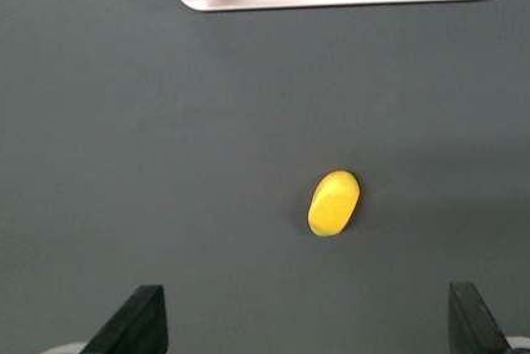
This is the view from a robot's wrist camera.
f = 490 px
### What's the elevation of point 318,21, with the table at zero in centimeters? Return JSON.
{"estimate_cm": 0.0}

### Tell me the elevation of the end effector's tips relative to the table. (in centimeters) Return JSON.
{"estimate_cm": 41.2}

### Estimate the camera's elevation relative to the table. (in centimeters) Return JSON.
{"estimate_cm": 56.0}

